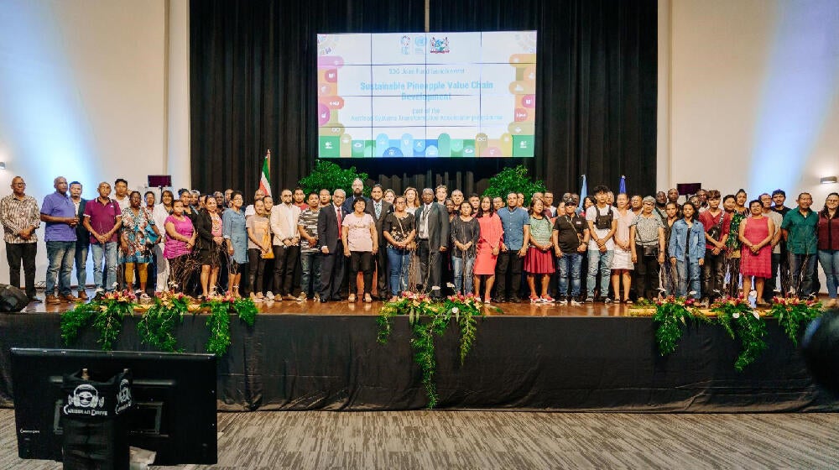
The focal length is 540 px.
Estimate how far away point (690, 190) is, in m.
8.195
